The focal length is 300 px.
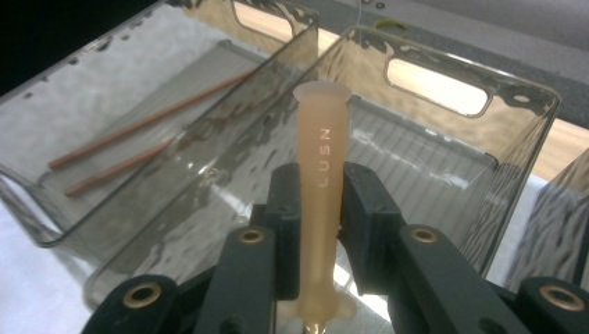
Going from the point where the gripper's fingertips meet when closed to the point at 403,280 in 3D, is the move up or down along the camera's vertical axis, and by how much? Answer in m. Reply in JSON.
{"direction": "down", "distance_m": 0.018}

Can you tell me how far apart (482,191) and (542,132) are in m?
0.07

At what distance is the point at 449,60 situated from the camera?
222 millimetres

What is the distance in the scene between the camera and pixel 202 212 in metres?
0.20

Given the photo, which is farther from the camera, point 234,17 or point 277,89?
point 234,17

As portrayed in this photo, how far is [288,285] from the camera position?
71 mm

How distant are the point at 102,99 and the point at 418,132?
306 millimetres

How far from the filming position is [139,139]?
0.30 m

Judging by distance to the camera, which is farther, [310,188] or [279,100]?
[279,100]

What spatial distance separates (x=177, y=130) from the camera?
301mm

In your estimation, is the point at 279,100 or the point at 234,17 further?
the point at 234,17

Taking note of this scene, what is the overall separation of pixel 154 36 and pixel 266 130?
0.19 m

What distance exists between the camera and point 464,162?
0.26m

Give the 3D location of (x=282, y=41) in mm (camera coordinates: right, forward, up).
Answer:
(-12, 320, 133)

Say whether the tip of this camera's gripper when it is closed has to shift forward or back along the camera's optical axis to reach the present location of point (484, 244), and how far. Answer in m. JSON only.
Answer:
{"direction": "forward", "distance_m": 0.047}

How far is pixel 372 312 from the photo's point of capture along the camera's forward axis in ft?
0.65

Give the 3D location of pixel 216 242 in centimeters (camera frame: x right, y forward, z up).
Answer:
(-6.0, 23.1, -5.8)

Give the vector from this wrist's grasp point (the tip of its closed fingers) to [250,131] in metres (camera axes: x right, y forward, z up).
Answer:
(-0.038, 0.089, 0.030)

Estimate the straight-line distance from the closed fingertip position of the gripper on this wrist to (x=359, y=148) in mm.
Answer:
167

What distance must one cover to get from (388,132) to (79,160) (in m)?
0.29

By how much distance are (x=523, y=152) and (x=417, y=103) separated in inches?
3.84

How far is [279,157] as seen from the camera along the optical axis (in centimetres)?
25.2

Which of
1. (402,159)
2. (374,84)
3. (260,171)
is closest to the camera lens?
(260,171)

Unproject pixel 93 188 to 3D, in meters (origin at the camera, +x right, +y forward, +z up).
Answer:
(-0.179, 0.269, -0.019)

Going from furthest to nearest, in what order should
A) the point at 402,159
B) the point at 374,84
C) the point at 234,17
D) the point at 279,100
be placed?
the point at 234,17 → the point at 374,84 → the point at 402,159 → the point at 279,100

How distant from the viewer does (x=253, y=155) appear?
0.710ft

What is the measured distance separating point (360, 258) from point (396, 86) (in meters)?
0.23
